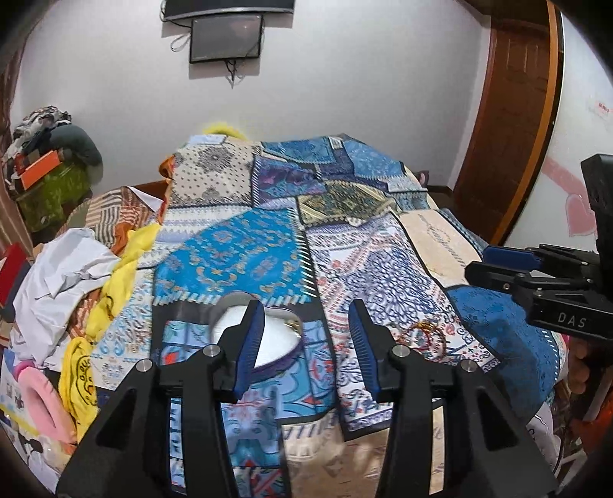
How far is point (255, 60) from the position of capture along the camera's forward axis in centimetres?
102.2

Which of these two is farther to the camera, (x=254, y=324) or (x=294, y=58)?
(x=294, y=58)

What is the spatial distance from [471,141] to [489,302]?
2163mm

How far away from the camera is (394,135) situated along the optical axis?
1586 mm

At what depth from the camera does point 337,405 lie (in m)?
0.17

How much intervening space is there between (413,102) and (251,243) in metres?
1.76

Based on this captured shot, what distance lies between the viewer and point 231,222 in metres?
0.41

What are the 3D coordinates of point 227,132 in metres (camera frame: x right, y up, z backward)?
(-0.494, 0.711, -1.279)

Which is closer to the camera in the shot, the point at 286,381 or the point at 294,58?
the point at 286,381

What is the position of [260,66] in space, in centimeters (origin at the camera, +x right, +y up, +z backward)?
(-27.2, 104.8, -105.6)

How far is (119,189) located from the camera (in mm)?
725

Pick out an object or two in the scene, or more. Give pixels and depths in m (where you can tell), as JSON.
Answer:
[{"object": "wooden door", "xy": [509, 114]}, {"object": "purple heart-shaped jewelry box", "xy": [274, 340], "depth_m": 0.227}, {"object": "patchwork bedspread", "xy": [376, 268], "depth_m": 0.298}]

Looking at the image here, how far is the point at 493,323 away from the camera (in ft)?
0.69

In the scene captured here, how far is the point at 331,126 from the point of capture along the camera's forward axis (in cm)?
144.0

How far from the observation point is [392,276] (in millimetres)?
277

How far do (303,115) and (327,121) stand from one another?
17.5cm

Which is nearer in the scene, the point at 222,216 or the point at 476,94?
the point at 222,216

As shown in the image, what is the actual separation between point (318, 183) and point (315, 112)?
0.99m
